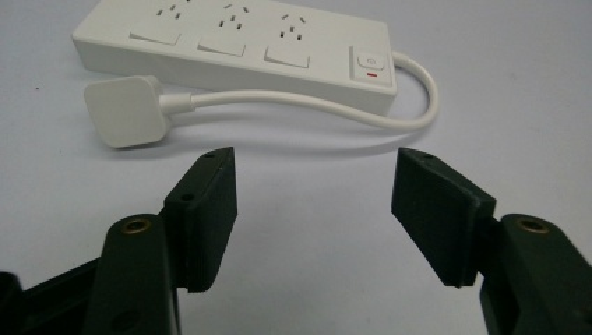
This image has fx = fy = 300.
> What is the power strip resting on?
It is resting on a plain, pale surface.
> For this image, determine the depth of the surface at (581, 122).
That's 9.8 inches.
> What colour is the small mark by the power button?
Red
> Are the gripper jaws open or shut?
The gripper jaws are open.
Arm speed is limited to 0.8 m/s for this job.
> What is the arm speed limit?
The arm speed limit is 0.8 m/s.
